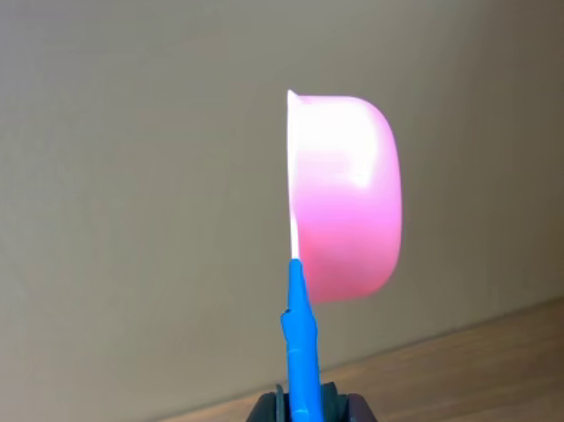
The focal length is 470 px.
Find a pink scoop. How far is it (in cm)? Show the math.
Location: (344, 169)
Opposite edges: (289, 198), (399, 193)
Apparent span = sqrt((399 - 289)^2 + (198 - 193)^2) = 110 px
Physical span: about 3.1 cm
Distance from the camera = focal length * physical span / apparent span = 470 * 3.1 / 110 = 13.2 cm
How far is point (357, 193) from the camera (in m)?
0.127
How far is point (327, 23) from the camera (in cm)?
44.3
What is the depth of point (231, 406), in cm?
63.6
